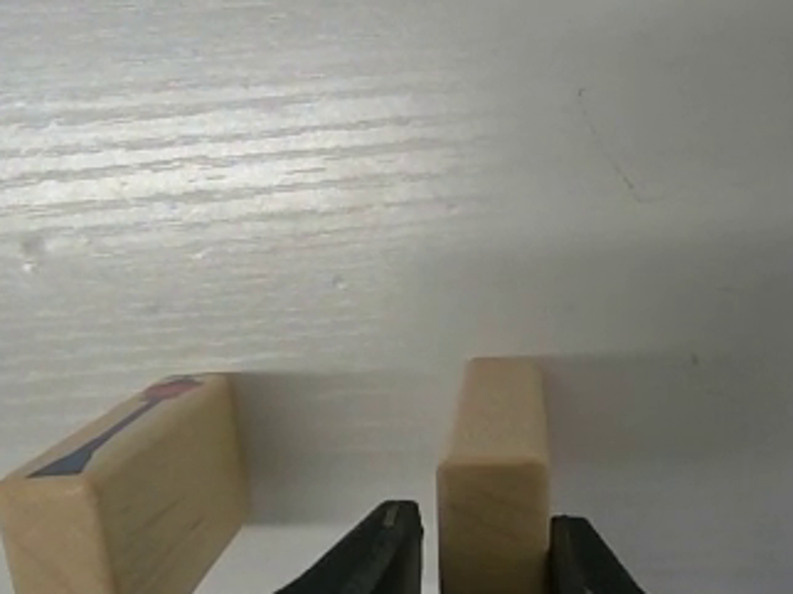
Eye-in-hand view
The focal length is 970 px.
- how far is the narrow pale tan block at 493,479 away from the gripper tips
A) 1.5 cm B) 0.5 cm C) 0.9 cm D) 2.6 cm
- D
